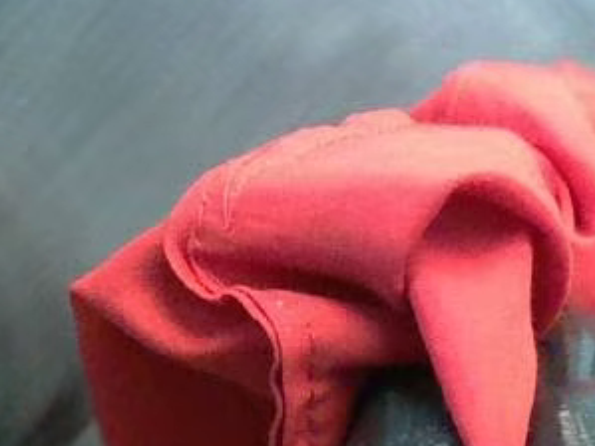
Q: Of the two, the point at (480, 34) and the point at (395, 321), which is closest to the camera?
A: Going with the point at (395, 321).
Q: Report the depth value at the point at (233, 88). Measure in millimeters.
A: It's about 299 millimeters away.
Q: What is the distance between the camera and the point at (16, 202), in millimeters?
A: Roughly 220 millimeters from the viewpoint.
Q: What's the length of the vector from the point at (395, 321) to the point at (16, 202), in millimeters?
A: Roughly 168 millimeters in a straight line.
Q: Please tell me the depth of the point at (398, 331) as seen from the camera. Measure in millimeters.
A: Approximately 73 millimeters.
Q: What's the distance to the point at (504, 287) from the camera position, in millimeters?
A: About 71 millimeters from the camera.
